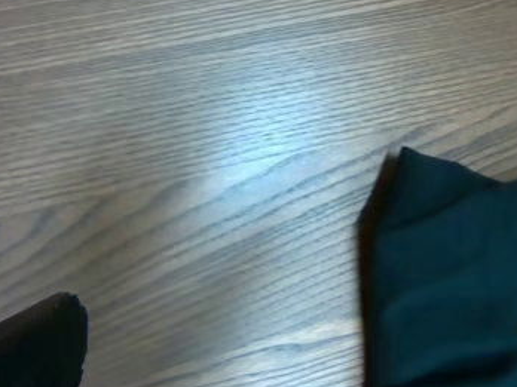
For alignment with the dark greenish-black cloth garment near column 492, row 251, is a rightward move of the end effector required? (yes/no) yes
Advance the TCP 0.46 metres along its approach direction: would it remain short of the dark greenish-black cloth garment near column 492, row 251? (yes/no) no
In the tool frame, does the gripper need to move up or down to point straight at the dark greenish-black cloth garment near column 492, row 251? down
